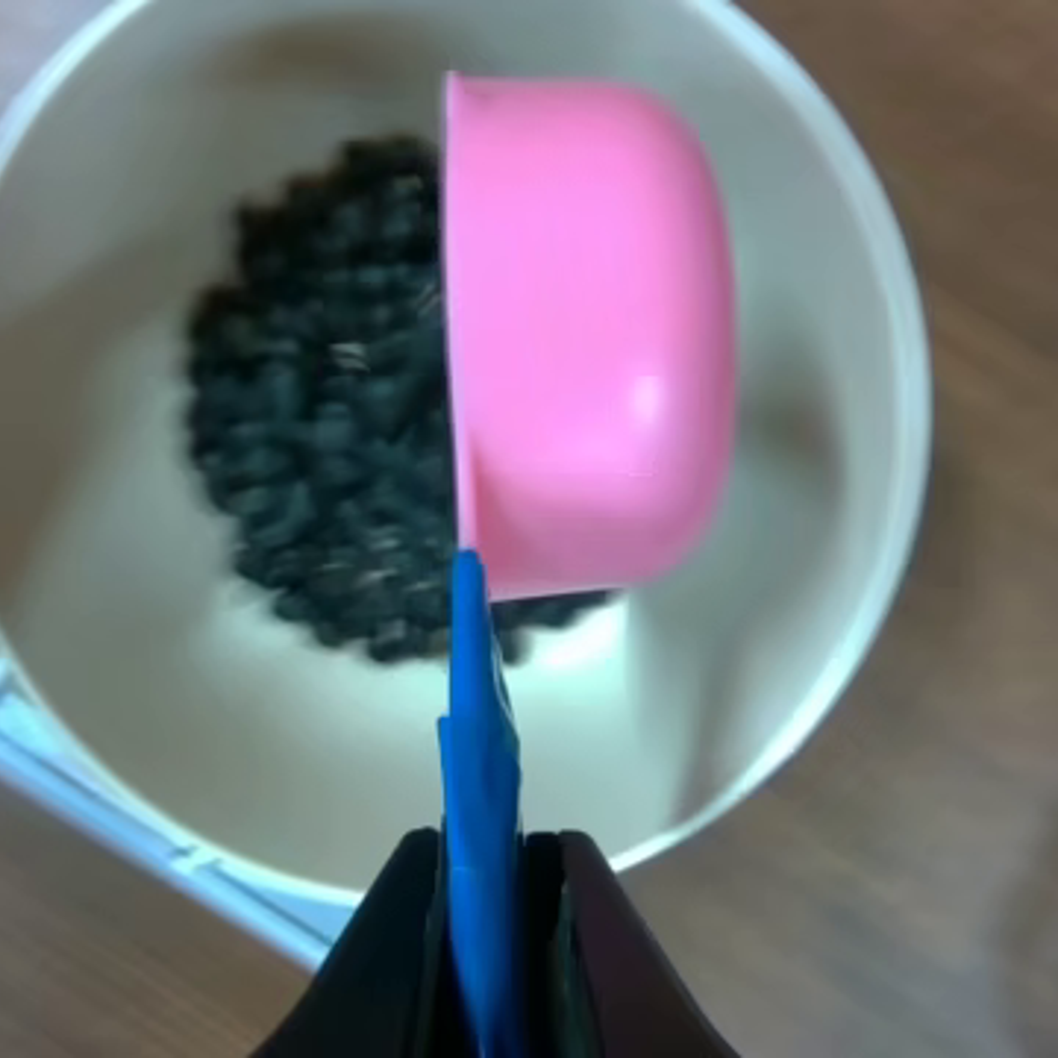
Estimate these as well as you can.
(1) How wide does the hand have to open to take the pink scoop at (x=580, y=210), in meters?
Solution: About 0.040 m
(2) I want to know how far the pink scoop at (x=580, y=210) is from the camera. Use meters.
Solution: About 0.129 m
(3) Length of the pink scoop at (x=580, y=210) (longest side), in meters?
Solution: About 0.073 m
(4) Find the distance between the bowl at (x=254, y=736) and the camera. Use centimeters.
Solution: About 19.4 cm
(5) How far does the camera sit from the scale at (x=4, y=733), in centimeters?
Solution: About 25.8 cm
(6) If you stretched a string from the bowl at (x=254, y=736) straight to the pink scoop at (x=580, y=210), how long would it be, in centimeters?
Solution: About 12.4 cm
